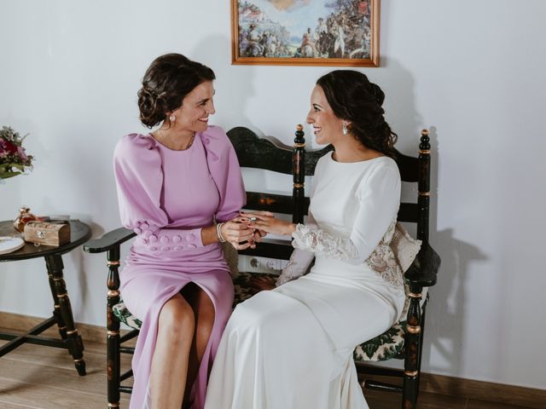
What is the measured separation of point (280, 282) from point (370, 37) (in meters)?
1.06

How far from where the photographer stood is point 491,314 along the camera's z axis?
2.84 m

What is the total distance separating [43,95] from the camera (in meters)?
3.32

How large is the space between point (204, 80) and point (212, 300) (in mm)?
850

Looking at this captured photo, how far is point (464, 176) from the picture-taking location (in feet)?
8.95

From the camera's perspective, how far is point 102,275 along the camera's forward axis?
3477 millimetres

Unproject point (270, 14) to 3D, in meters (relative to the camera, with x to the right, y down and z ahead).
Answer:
(-0.01, -0.80, 2.83)

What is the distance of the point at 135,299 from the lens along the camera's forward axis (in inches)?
99.2

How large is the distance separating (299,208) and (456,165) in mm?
672

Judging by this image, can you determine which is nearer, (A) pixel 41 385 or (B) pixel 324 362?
(B) pixel 324 362

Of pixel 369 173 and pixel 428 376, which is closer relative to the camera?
pixel 369 173

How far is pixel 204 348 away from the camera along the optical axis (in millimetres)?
2443

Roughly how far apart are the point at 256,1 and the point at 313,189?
85cm

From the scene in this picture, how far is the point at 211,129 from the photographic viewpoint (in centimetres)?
274

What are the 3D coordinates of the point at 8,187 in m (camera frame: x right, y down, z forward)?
(-1.39, -0.09, 3.51)

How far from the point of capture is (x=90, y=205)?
339 cm

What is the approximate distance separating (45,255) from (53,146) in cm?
70

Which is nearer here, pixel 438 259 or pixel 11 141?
pixel 438 259

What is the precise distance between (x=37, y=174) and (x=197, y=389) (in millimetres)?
1598

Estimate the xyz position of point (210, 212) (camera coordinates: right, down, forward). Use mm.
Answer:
(-259, 33, 2762)

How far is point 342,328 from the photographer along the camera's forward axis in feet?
7.61
